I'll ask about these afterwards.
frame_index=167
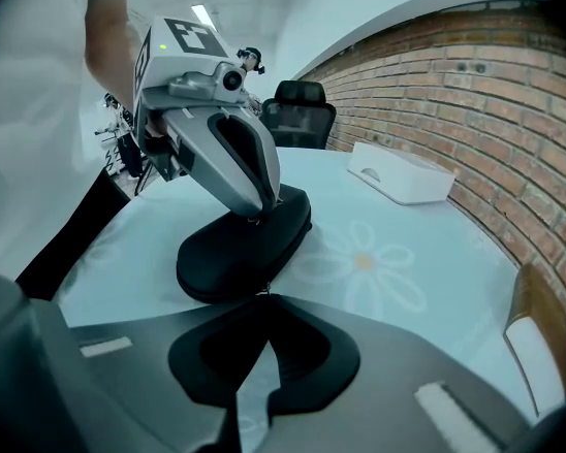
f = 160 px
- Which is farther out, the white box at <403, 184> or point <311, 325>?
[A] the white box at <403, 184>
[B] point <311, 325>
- A
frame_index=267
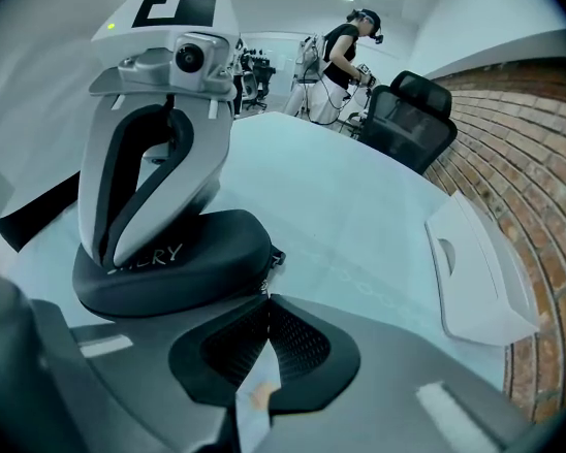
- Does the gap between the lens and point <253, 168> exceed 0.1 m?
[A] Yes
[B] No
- A
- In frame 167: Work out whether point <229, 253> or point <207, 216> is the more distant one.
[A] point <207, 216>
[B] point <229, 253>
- A
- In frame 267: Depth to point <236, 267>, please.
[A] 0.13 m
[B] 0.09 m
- B
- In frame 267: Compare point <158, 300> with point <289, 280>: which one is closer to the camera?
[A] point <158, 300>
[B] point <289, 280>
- A
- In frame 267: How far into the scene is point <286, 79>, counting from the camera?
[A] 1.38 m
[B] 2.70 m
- B
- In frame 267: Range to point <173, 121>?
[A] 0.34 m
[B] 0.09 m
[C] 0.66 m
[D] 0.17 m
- B
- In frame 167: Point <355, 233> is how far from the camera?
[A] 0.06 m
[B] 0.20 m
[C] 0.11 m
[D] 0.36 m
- B
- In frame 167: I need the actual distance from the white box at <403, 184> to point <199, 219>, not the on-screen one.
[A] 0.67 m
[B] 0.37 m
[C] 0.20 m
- B
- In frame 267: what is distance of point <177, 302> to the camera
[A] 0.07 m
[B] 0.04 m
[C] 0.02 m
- A
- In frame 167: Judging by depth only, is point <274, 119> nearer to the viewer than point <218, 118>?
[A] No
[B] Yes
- A
